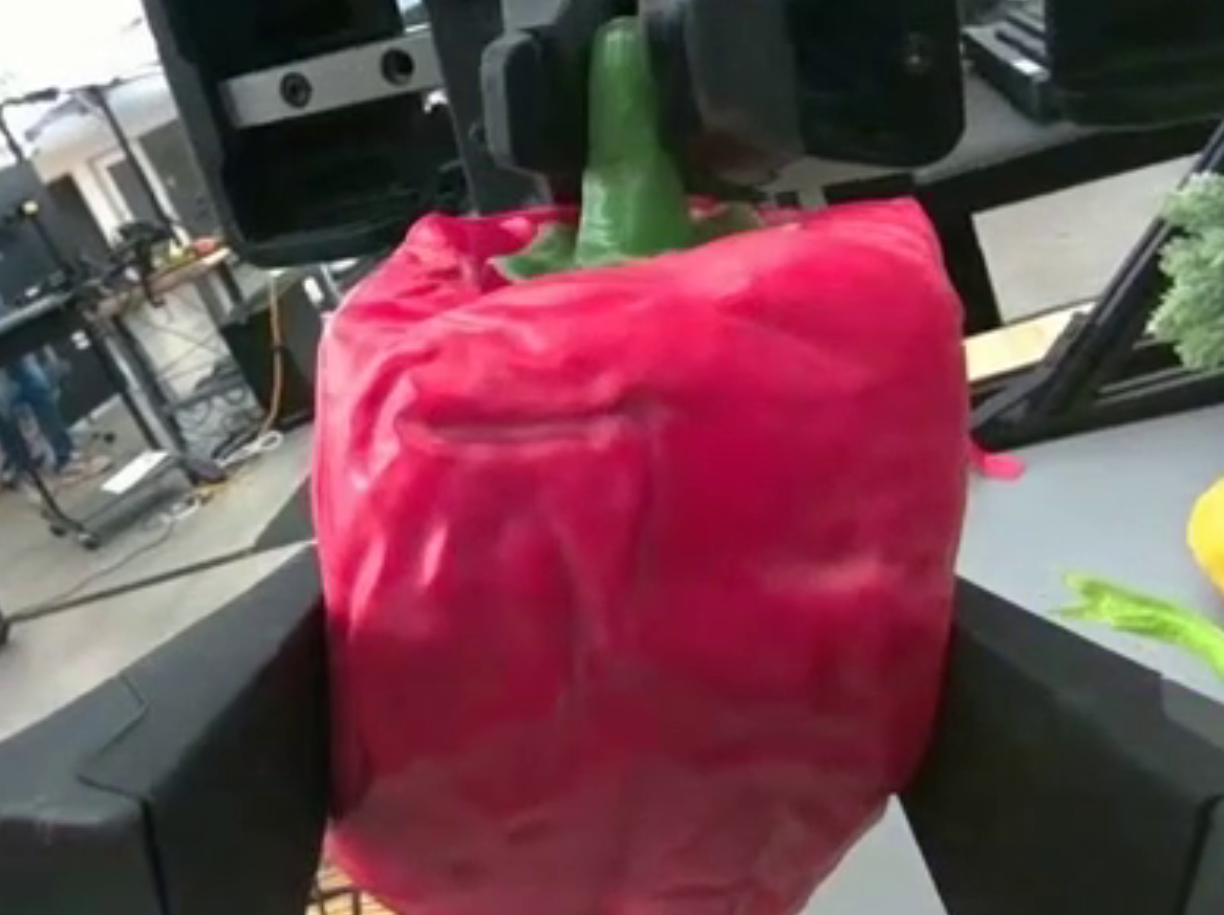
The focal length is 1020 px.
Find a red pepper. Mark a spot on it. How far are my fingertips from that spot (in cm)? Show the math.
Where the fingertips would meet: at (610, 593), depth ≈ 11.0 cm
Red pepper: at (643, 482), depth ≈ 8.0 cm
Forward = object depth - fingertip depth = 8.0 - 11.0 = -3.0 cm
Right of the fingertips ≈ 0.0 cm
Down from the fingertips ≈ -1.4 cm
Straight-line distance = √(forward² + right² + down²) = √((-3.0)² + 0.0² + (-1.4)²) = 3.3 cm
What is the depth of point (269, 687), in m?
0.078
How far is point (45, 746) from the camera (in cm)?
6.4
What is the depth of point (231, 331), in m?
3.985
